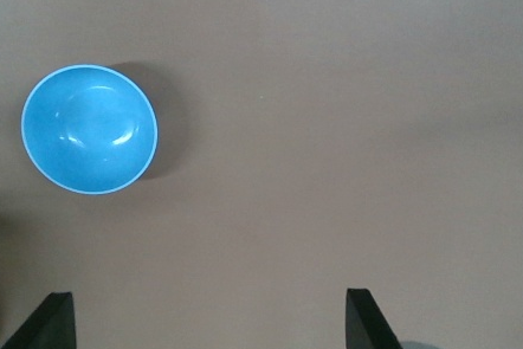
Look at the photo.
- fingertip centering move for the blue bowl at column 89, row 121: Left by 16 cm and up by 4 cm
- forward gripper travel left to the blue bowl at column 89, row 121: 34 cm
